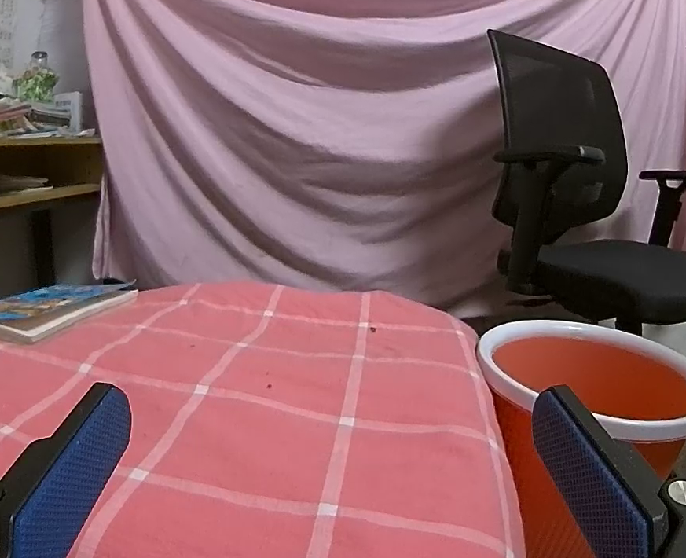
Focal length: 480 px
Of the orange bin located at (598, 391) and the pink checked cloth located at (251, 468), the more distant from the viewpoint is the orange bin.
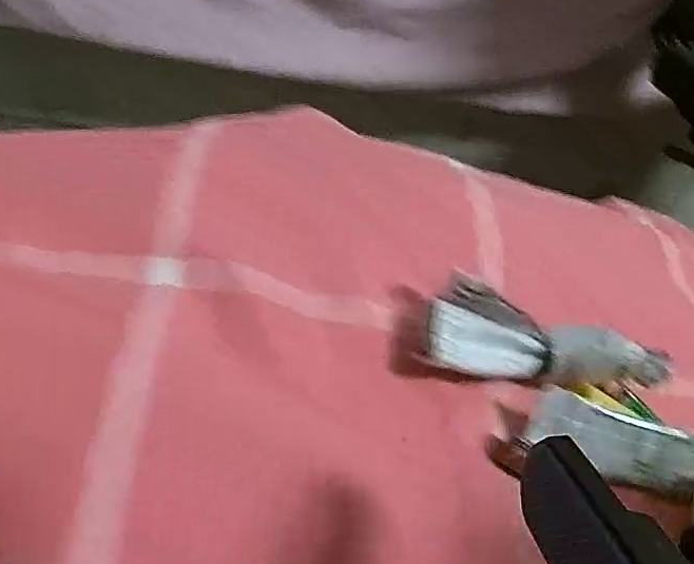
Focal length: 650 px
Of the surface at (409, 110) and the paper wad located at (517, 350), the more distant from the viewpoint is the surface at (409, 110).
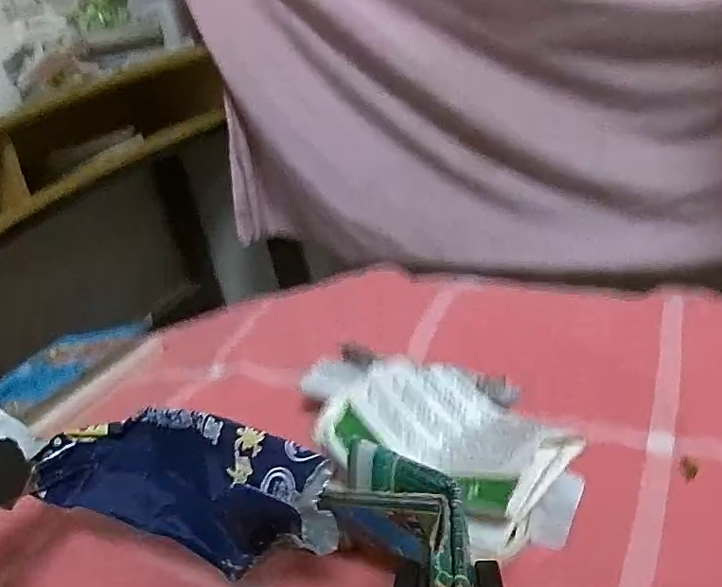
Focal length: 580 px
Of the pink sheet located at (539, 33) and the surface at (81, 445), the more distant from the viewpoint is the pink sheet located at (539, 33).
